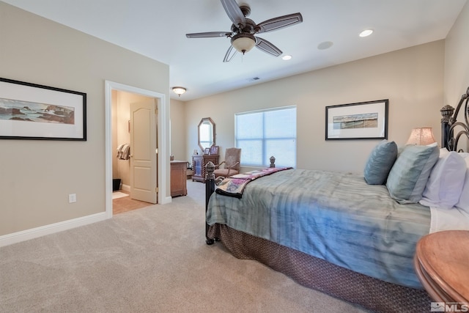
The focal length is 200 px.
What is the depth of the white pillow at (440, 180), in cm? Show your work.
Edge pixels: (456, 152), (434, 207)
Real size: about 37.7 cm
Apparent size = sqrt((456 - 434)^2 + (207 - 152)^2) = 59 px
Depth = focal length * real size / apparent size = 200 * 37.7 / 59 = 127.8 cm
